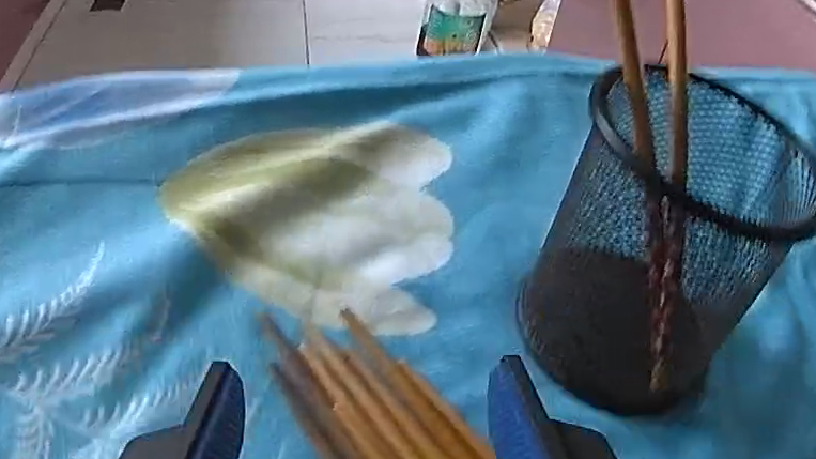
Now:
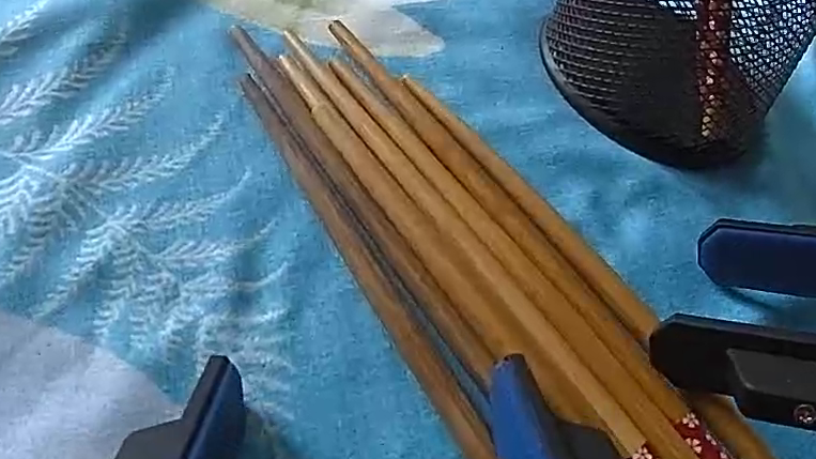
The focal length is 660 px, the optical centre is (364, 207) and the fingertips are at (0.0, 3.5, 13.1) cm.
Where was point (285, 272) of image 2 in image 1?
out of view
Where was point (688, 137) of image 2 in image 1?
[639, 392]
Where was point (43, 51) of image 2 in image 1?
[96, 327]
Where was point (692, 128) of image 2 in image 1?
[643, 385]
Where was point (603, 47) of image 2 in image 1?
[571, 310]
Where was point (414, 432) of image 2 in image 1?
out of view
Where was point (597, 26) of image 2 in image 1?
[567, 289]
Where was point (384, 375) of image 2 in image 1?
out of view
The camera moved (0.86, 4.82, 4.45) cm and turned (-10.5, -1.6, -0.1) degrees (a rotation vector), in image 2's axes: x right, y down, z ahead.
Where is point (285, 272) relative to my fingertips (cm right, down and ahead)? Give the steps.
Same point in image 1: out of view, so can't triangulate
Depth ≈ 14.6 cm
Right of the camera = (x - centre x) * depth / focal length = (285 - 364) * 14.6 / 660 = -1.7 cm
Down from the camera = (y - centre y) * depth / focal length = (272 - 207) * 14.6 / 660 = 1.4 cm
Offset = (right, down, depth) - fingertips = (-1.7, 1.4, 14.6) - (0.0, 3.5, 13.1) = (-1.7, -2.1, 1.5) cm
Between the fingers? no
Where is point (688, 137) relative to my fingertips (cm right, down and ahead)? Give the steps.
Same point in image 1: (639, 392)
Lens distortion: too large to triangulate
Depth ≈ 17.7 cm
Right of the camera ≈ 9.6 cm
Down from the camera ≈ -2.1 cm
Offset = (right, down, depth) - fingertips = (9.6, -2.1, 17.7) - (0.0, 3.5, 13.1) = (9.6, -5.6, 4.6) cm
Between the fingers? no
